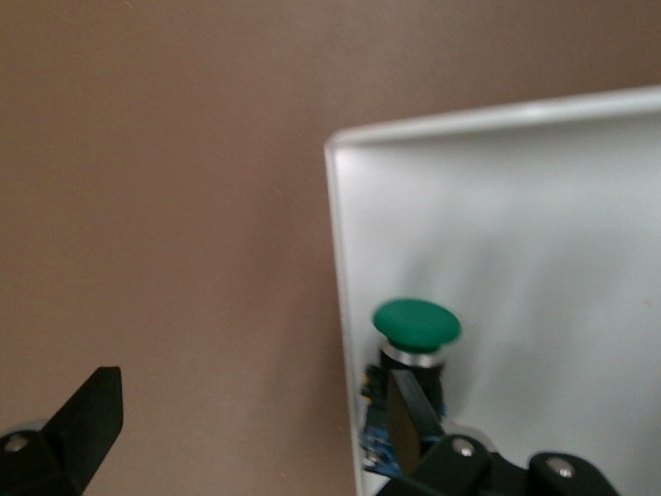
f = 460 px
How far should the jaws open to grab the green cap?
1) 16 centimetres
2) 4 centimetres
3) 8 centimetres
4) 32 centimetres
2
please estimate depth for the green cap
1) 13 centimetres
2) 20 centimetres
2
